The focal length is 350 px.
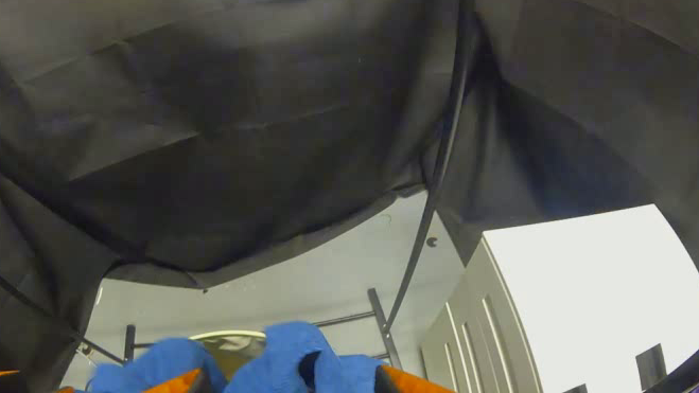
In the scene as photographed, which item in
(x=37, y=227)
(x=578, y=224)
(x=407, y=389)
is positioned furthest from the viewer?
(x=37, y=227)

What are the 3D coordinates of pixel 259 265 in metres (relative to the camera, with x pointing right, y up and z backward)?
(-0.290, -0.254, -1.058)

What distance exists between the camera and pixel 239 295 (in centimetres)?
99.2

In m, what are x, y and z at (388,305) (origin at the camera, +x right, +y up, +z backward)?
(0.124, -0.361, -0.957)

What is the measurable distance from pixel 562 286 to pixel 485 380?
200mm

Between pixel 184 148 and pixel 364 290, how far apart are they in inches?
27.41

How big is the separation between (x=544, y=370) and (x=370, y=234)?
34.74 inches

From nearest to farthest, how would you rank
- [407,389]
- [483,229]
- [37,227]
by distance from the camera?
[407,389]
[37,227]
[483,229]

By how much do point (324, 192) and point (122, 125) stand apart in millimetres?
623

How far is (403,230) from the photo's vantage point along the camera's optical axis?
3.855 feet

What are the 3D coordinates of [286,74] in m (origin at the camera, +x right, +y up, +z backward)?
(-0.140, 0.338, -0.769)

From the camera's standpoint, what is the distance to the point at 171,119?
73.6cm

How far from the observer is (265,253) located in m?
1.09

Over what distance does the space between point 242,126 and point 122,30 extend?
0.42m

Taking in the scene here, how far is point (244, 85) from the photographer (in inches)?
29.53

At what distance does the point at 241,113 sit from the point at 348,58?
12.26 inches

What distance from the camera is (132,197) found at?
0.82 m

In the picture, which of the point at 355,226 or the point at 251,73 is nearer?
the point at 251,73

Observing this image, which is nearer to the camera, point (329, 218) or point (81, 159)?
point (81, 159)

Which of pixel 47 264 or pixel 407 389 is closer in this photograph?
pixel 407 389

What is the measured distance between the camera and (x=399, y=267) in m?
1.06

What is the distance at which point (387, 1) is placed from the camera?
0.72 metres

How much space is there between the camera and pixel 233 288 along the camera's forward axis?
1.01 m
